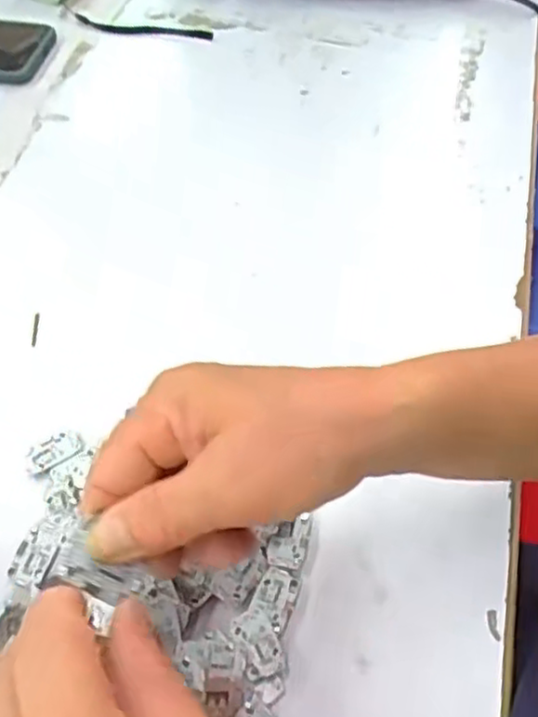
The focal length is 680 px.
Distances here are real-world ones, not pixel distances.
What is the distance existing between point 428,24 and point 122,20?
27.1 cm

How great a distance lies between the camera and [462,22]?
576mm

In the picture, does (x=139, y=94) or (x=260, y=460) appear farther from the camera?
(x=139, y=94)

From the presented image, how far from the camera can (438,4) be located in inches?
23.29

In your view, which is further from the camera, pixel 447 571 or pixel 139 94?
pixel 139 94

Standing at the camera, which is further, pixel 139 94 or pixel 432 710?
pixel 139 94

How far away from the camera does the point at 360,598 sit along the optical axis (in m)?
0.320

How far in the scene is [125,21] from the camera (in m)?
0.613

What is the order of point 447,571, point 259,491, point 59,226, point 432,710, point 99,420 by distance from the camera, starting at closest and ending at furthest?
point 259,491
point 432,710
point 447,571
point 99,420
point 59,226

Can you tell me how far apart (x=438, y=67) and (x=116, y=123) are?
26.4 cm

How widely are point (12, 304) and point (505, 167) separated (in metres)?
0.347

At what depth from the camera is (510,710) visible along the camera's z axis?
0.292m

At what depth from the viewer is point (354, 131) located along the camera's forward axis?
0.507m

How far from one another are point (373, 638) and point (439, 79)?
1.403 feet

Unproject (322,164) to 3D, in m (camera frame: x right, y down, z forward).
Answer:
(0.039, -0.140, 0.489)

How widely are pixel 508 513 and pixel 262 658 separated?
139 millimetres

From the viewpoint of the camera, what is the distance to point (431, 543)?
334 millimetres

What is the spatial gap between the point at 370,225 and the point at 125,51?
0.891 ft

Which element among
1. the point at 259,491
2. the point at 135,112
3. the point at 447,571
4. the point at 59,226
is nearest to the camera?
the point at 259,491

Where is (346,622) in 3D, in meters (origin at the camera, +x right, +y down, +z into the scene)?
(0.036, 0.122, 0.317)

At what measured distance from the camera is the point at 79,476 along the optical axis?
1.144ft

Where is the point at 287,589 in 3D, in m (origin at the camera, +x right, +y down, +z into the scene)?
(0.009, 0.108, 0.323)

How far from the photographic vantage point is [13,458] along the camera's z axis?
0.370 meters
